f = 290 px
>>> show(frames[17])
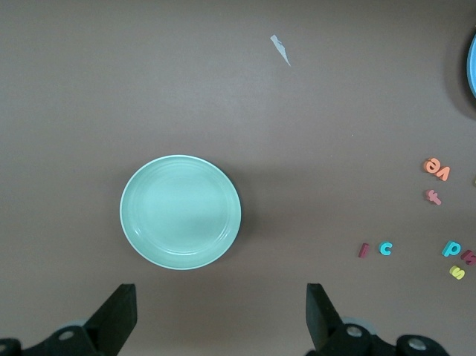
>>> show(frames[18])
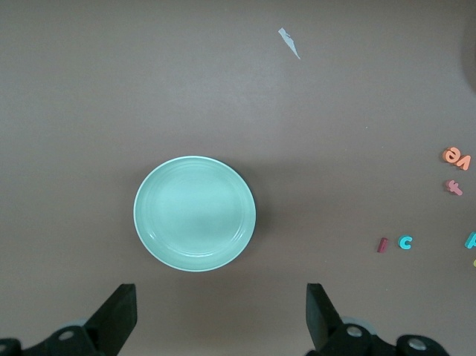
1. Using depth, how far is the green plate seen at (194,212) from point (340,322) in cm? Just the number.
39.3
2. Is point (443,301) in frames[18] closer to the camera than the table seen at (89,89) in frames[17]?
No.
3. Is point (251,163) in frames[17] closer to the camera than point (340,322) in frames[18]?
No.
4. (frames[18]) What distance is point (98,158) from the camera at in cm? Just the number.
47.1
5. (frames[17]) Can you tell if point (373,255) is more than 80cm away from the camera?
No.
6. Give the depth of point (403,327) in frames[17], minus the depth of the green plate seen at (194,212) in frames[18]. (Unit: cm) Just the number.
7.8
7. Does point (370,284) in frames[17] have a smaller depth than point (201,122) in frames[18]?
No.
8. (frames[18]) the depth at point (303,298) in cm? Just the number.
53.2
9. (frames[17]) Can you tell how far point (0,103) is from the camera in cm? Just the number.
45.1
